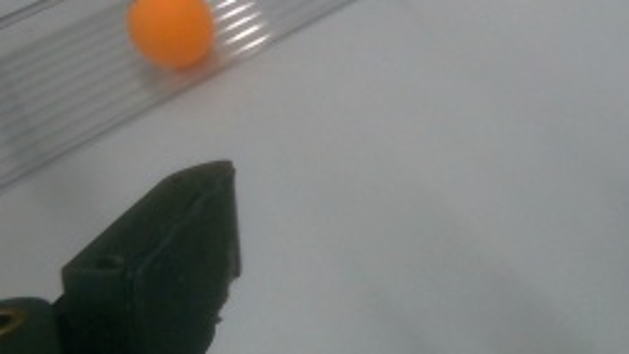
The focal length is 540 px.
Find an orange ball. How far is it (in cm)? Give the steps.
Pixel: (169, 18)
Edges: (127, 25), (214, 25)
Size in the image = 214 - 127 = 87 px
Real size: about 3.9 cm
Depth = focal length * real size / size in the image = 540 * 3.9 / 87 = 24.2 cm
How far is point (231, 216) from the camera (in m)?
0.086
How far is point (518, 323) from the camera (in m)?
0.196
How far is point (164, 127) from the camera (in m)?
0.258
